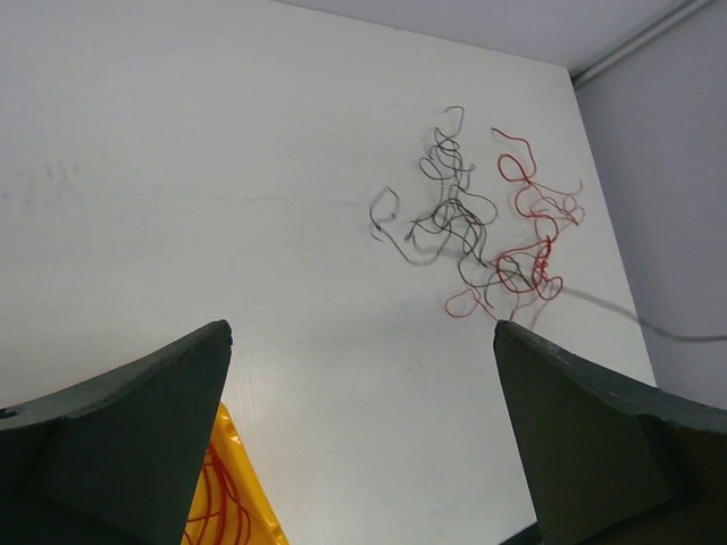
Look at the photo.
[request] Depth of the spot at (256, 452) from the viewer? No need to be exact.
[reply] About 42 cm
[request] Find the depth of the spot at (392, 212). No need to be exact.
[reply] About 56 cm
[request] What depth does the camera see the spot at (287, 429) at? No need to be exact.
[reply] About 44 cm
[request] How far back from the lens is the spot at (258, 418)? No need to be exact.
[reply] About 43 cm
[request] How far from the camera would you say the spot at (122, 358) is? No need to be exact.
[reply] About 38 cm
